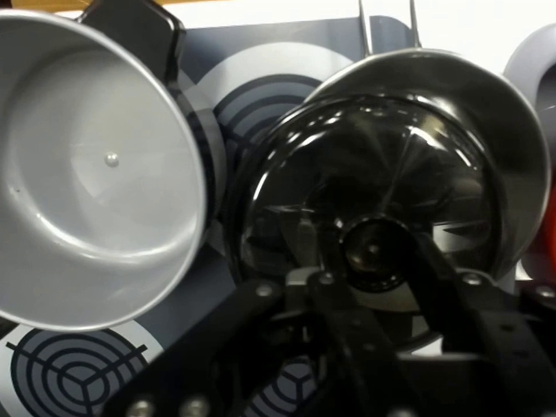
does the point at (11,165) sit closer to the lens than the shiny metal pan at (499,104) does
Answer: No
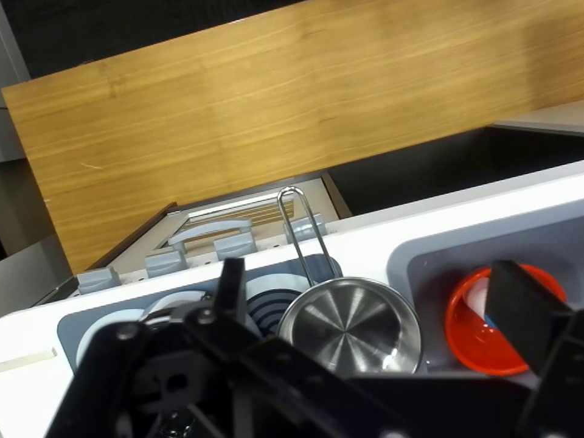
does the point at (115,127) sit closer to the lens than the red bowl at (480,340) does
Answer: No
